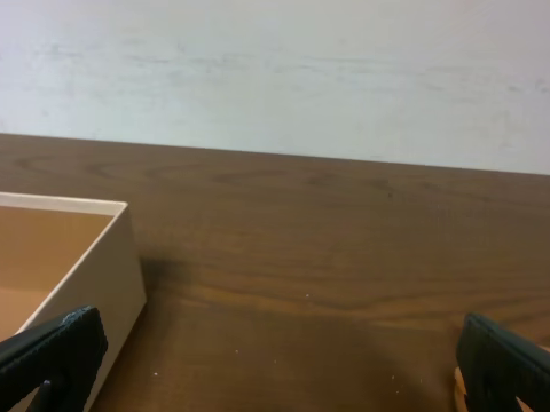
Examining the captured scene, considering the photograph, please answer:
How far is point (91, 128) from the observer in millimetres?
622

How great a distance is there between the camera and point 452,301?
341 mm

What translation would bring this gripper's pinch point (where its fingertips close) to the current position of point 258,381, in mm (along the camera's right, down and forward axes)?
(-12, 92, 172)

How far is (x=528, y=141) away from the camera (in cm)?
56.1

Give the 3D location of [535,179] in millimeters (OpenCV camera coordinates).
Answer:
(404, -42, 571)

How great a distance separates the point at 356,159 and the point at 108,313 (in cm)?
45.0

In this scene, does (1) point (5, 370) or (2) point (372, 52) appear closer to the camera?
(1) point (5, 370)

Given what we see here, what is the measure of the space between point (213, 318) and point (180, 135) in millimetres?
378

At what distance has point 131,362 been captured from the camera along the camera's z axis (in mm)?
276

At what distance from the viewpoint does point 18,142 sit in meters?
0.617

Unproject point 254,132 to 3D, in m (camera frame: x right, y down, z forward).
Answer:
(-0.032, -0.118, 0.593)

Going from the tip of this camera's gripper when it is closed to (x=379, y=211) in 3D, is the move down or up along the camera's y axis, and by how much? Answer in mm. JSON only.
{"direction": "up", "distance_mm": 28}

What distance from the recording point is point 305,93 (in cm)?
55.5

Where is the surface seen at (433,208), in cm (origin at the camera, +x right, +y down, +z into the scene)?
(20.6, 0.4, 48.2)

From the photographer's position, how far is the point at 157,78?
0.565m

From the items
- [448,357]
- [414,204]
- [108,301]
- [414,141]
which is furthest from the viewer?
[414,141]

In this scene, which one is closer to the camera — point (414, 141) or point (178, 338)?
point (178, 338)

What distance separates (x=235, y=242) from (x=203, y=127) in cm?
26.4

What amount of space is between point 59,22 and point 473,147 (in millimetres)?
651

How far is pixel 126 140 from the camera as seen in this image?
0.625 metres

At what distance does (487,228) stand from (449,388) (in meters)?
0.246

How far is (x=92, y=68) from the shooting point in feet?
1.865

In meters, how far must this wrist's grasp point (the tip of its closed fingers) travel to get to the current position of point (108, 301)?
0.205

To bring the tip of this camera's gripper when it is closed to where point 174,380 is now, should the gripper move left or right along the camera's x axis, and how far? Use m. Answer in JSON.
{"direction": "left", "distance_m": 0.071}

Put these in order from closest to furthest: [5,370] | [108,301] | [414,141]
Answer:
1. [5,370]
2. [108,301]
3. [414,141]

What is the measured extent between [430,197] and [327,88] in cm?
21.5
